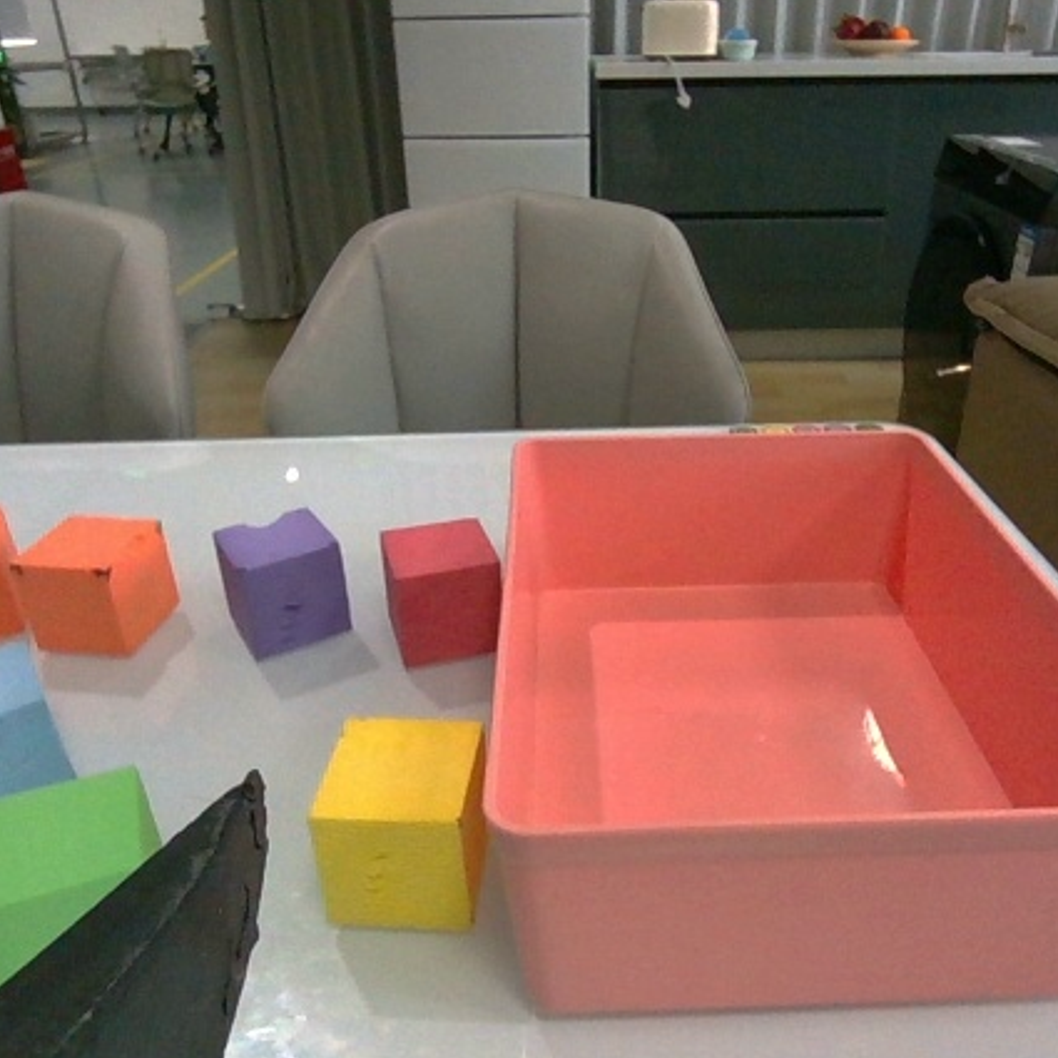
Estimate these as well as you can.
(1) Which side of the pink cube located at [441, 568] is the midpoint between the pink cube located at [441, 568] and the orange cube located at [98, 588], right or left?
a: right
b: left
Solution: b: left
(2) From the viewpoint of someone facing the lens, which side is the pink cube located at [441, 568] on when compared to the orange cube located at [98, 588], right or left?
a: right
b: left
Solution: b: left
(3) From which side should air be blown at the salmon bin located at [812, 718] to move it away from the photo's middle, right or left?
a: right
b: left
Solution: b: left
(4) With a depth crop keeping only points farther than some threshold, which of the orange cube located at [98, 588] or the block located at [397, 810] could be kept while the other is removed?
a: the orange cube
b: the block
Solution: a: the orange cube
